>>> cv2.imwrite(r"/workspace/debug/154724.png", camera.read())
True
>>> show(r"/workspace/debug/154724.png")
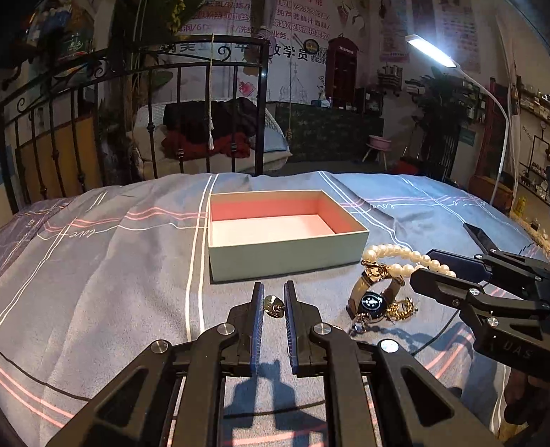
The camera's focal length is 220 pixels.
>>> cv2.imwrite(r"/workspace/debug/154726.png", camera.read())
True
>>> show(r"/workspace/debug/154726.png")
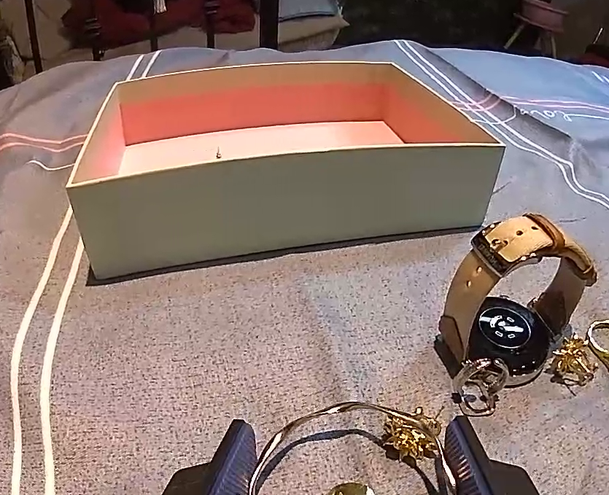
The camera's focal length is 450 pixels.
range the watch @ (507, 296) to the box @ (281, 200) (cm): 11
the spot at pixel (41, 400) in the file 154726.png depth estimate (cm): 13
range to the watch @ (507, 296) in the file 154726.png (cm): 18
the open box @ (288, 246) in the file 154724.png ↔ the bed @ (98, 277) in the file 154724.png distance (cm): 25
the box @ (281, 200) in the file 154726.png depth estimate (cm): 19
